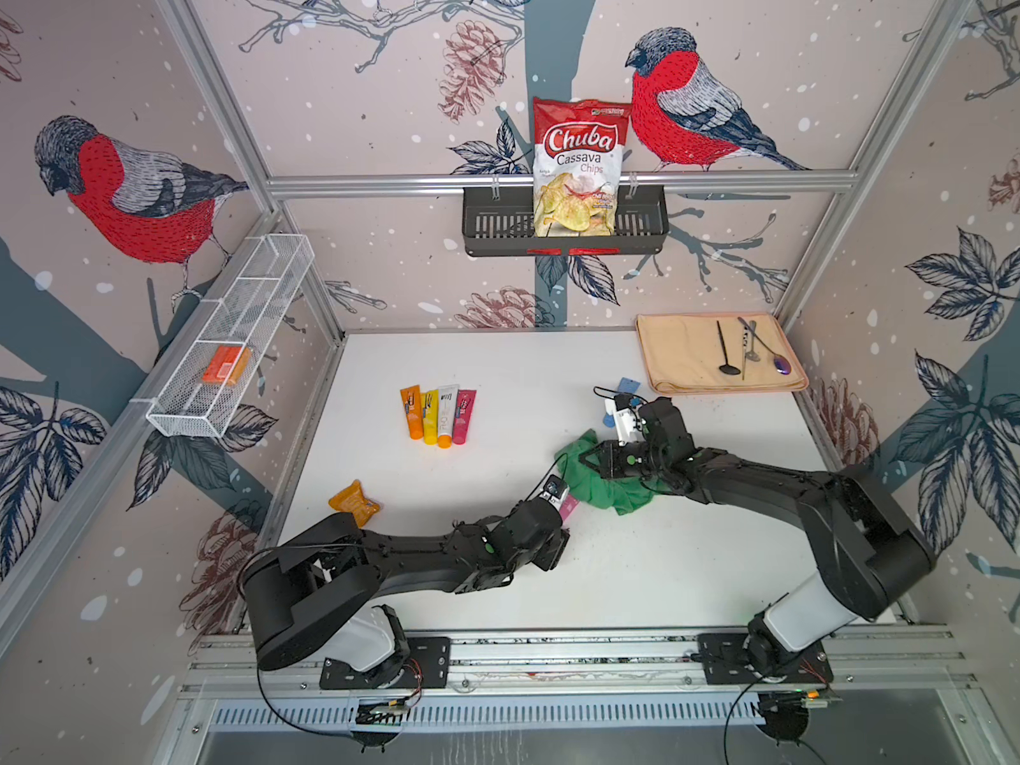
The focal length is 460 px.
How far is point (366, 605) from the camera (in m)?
0.448
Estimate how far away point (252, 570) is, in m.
0.461
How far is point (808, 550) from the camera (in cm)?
49.7
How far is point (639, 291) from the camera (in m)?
1.220
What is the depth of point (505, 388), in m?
1.107
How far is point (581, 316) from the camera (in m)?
1.259
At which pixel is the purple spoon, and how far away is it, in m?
(783, 366), 1.139 m
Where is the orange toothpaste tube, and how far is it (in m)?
(412, 396), 1.087 m
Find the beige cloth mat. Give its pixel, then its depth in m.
(686, 352), 1.178 m
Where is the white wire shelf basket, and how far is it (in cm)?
(266, 272), 91.2 cm
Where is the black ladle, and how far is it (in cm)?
(726, 368), 115.1 cm
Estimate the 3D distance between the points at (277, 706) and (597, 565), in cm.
55.3
